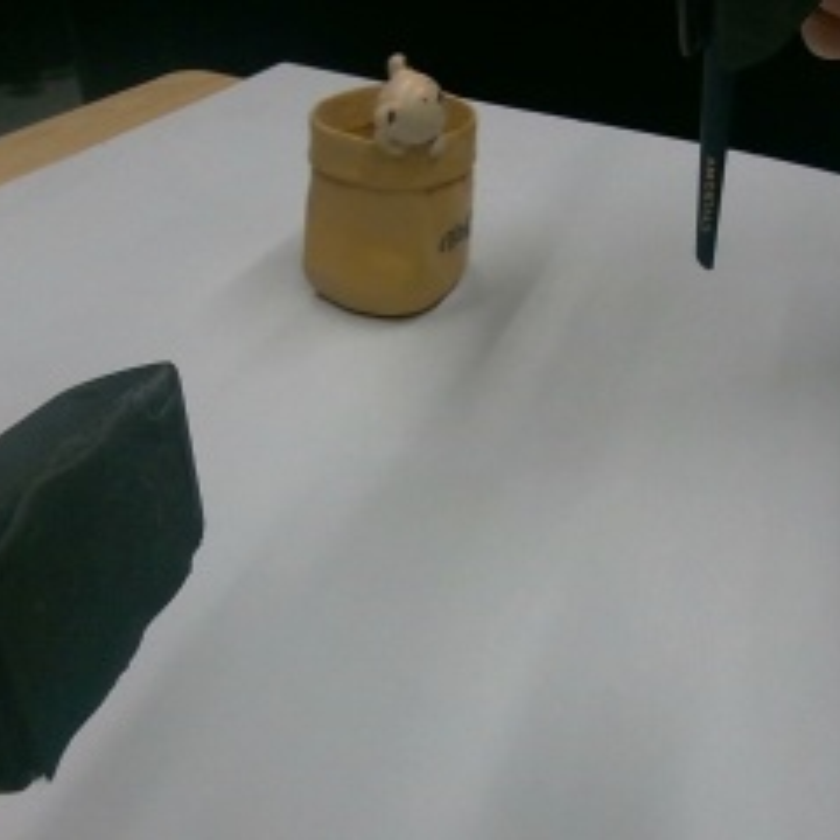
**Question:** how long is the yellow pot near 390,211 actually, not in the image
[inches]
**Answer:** Maybe 4.1 inches.

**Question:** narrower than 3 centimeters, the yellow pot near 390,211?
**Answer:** no

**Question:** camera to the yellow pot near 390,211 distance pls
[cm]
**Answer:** 31.3 centimeters, roughly.

